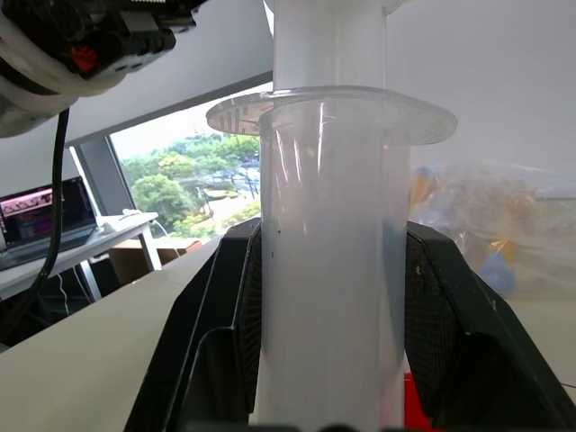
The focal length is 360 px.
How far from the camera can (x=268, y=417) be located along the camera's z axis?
0.082 m

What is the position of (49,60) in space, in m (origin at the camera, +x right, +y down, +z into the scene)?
(-0.098, -0.065, 0.148)

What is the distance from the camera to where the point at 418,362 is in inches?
2.93

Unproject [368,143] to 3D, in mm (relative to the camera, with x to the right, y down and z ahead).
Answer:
(18, -16, 77)

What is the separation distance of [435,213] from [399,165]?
397 millimetres

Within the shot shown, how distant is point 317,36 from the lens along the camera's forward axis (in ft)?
0.264

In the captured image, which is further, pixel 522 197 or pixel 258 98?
pixel 522 197

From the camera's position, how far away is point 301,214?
79 mm

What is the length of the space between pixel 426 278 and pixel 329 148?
0.110 feet

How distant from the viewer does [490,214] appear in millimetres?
429

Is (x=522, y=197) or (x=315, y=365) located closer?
(x=315, y=365)

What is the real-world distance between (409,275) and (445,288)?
0.015 metres

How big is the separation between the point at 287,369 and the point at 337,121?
57mm

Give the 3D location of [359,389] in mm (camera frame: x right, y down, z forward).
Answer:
(17, 39, 80)

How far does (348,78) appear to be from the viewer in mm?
80

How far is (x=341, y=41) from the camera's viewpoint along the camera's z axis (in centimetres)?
8.0

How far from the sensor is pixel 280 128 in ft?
0.266

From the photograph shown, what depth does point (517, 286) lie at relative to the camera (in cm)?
34.4

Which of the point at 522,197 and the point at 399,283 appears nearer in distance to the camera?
the point at 399,283

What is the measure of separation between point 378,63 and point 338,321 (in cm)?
6.0

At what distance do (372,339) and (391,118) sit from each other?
49mm
